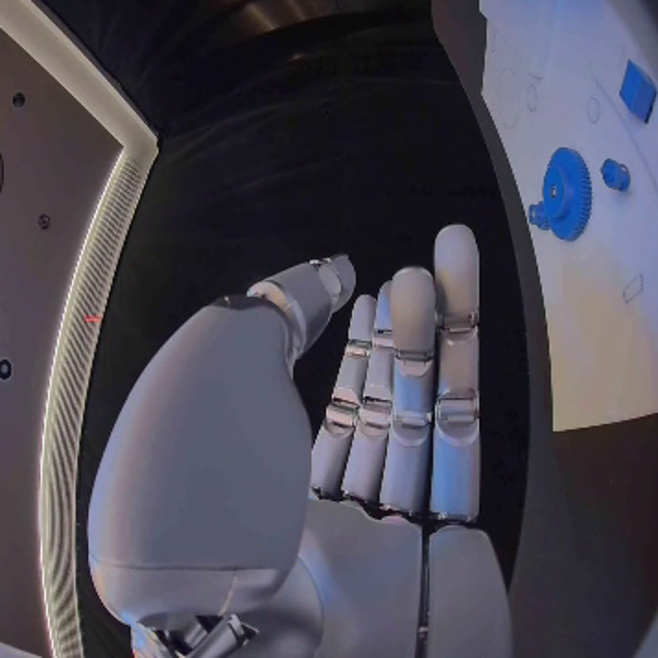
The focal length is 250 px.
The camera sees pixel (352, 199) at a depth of 749 mm.
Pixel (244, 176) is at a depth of 918 mm.
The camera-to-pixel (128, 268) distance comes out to 1085 mm.
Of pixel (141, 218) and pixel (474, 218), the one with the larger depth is pixel (141, 218).
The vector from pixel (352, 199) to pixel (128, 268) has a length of 1223 mm.
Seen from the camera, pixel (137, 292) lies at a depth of 1002 mm.
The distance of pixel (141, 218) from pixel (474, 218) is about 1597 mm.
